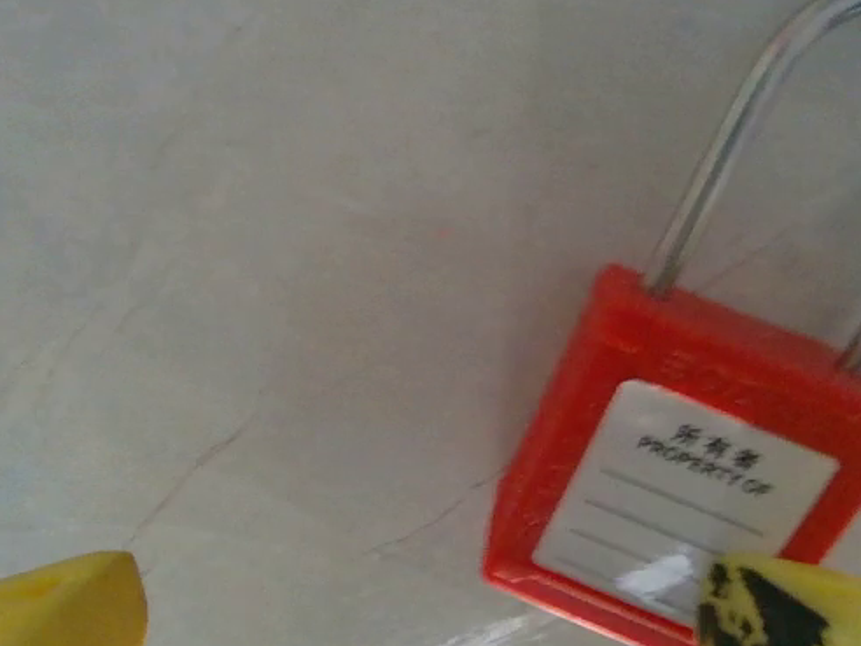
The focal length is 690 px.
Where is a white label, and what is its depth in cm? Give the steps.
Position in the image: (678, 484)
Endpoints: (580, 467), (778, 551)
Span in the image = √((778 - 580)² + (551 - 467)²) = 215 px
Real span ≈ 2.7 cm
Depth = focal length · real span / span in the image = 690 · 2.7 / 215 = 8.7 cm
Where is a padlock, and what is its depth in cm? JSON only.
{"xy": [700, 431], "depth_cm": 8.3}
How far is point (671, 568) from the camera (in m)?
0.090
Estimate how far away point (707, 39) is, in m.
0.086
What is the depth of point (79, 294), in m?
0.118
